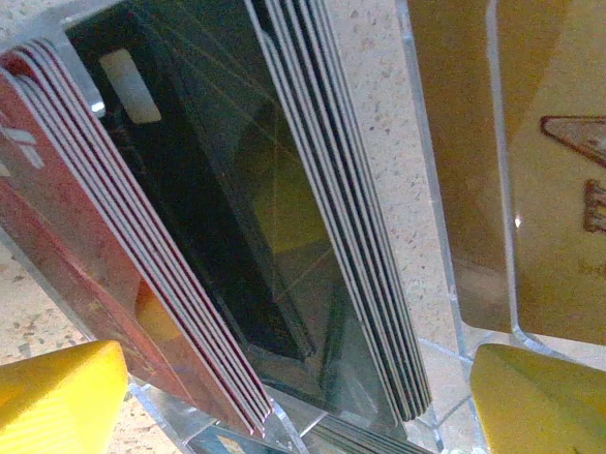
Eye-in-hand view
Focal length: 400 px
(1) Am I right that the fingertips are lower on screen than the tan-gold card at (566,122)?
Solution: Yes.
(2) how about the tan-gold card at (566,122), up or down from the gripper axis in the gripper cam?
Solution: Up in the wrist-cam view.
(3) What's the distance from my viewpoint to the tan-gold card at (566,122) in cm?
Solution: Depth: 6.2 cm.
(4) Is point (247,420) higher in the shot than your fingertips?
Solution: No.
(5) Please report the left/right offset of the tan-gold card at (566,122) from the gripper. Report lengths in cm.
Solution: Should be 4.2 cm to the right.
